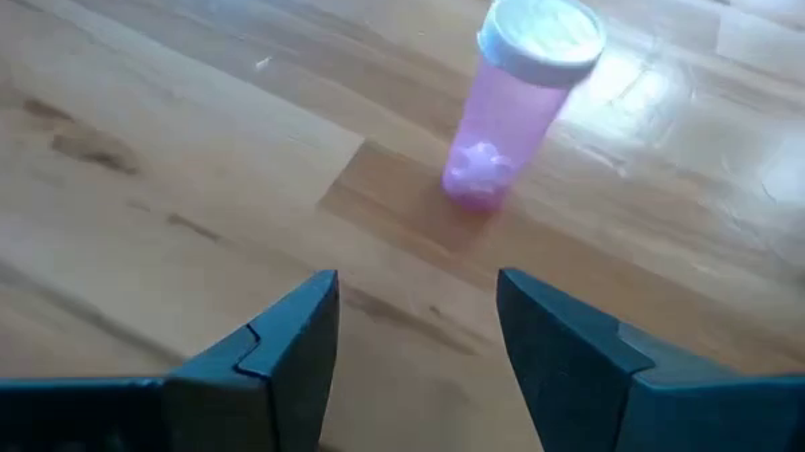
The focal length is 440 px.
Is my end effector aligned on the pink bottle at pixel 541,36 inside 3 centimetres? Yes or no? no
